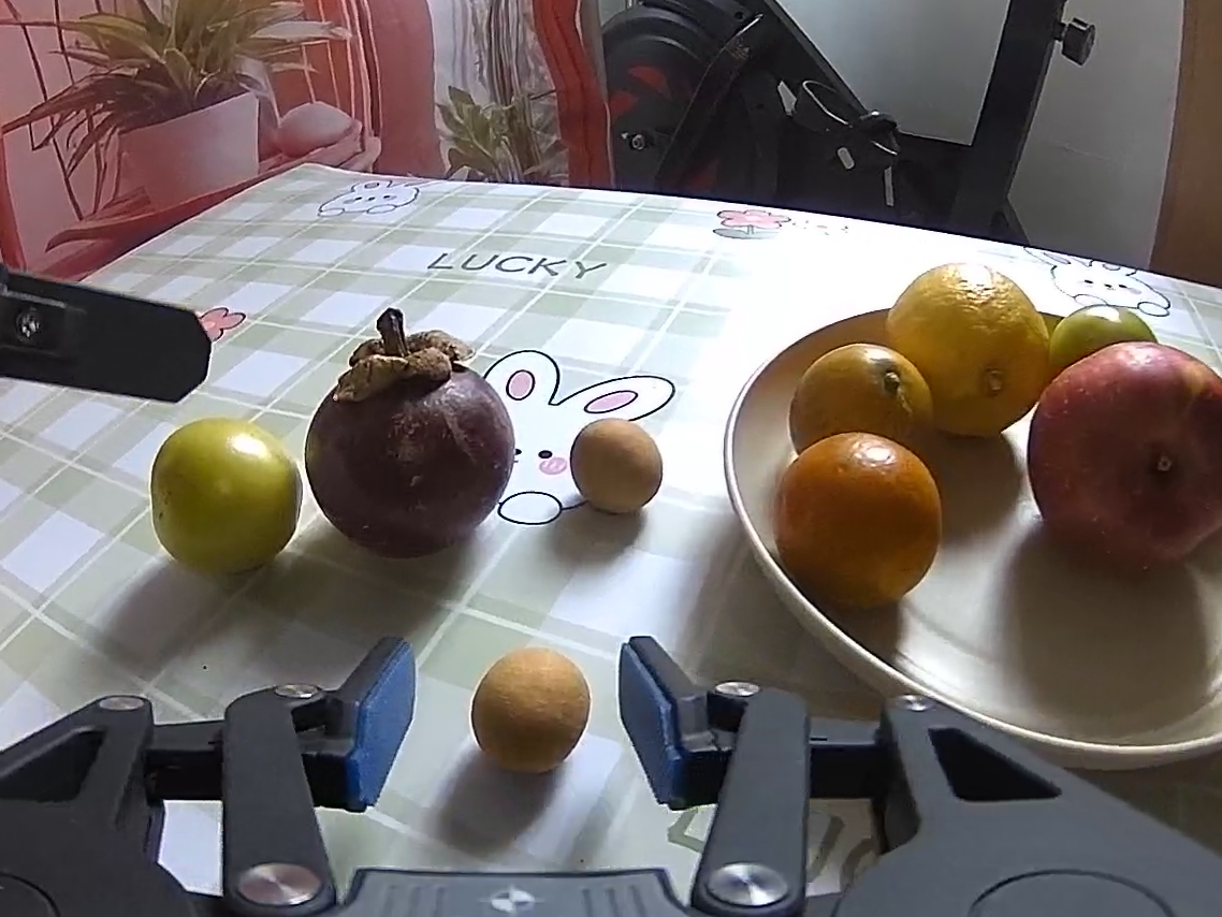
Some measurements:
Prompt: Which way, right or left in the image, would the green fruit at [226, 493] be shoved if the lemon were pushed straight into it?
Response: Left.

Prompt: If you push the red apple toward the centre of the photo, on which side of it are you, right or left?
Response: Right.

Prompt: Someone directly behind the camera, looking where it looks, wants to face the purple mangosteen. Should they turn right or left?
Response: Left.

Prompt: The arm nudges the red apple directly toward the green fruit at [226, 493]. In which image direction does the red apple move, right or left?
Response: Left.

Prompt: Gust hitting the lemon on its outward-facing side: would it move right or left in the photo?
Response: Left.

